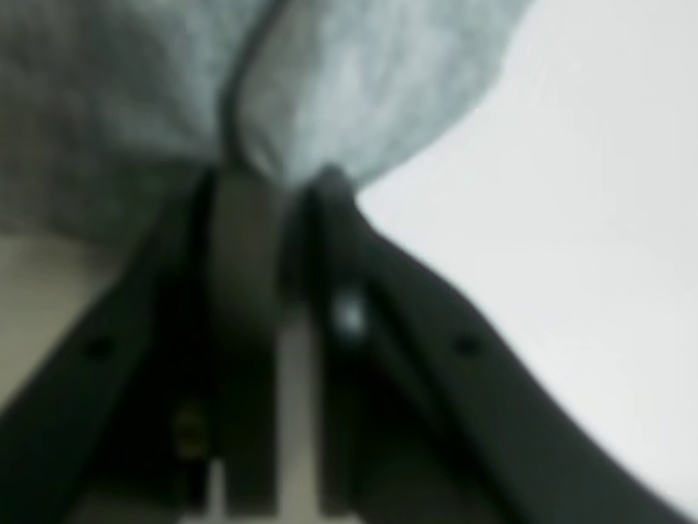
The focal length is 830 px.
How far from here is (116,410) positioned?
73 mm

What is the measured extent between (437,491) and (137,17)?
72mm

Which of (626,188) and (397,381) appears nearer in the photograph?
(397,381)

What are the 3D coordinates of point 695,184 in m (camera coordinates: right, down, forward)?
(0.052, -0.012, 0.128)

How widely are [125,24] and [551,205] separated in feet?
0.219

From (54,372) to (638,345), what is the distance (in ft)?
0.279

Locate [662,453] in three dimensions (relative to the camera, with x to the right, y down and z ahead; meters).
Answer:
(0.045, 0.028, 0.123)

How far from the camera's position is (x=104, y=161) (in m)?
0.111

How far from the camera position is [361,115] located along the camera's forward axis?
0.113 meters

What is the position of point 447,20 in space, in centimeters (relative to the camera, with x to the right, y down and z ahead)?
(1.4, -3.4, 11.8)

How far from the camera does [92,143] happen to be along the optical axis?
11.1 cm

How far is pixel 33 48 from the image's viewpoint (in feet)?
0.363

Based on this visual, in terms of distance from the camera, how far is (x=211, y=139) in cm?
11.1

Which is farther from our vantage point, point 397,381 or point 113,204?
point 113,204

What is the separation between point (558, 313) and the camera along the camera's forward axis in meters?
0.124

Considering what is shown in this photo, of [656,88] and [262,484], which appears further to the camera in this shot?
[656,88]

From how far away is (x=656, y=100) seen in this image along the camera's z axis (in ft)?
0.425

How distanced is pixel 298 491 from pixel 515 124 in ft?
0.207

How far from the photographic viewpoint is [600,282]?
0.412 feet

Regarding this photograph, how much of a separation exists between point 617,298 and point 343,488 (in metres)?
0.053

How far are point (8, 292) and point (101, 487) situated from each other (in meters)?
0.055
